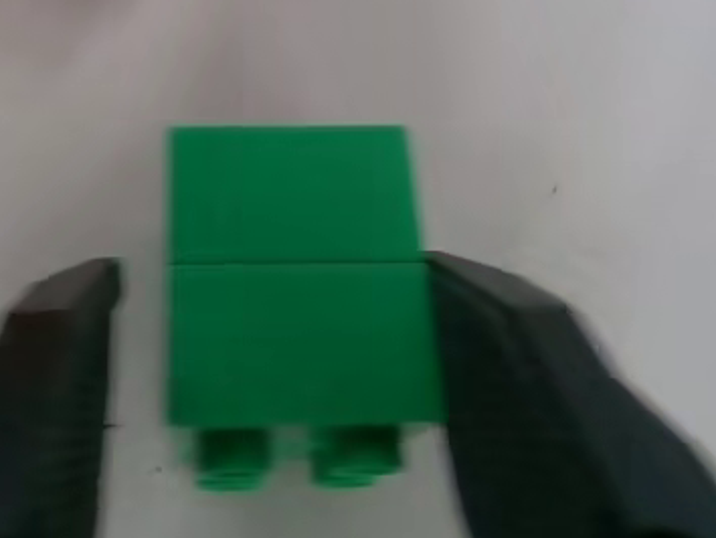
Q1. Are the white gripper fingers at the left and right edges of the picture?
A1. There are gripper fingers at both edges, but they are black, not white.

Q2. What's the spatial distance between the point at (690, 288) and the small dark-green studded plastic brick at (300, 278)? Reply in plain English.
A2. Just about 72mm.

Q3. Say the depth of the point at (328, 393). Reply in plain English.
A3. Its depth is about 93mm.

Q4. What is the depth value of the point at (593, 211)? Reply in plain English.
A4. About 139mm.

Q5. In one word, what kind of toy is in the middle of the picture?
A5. Bricks

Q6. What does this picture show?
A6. Green studded toy bricks sit between two black gripper fingers above a pale surface.

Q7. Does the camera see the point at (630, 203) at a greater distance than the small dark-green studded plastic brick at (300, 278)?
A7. Yes

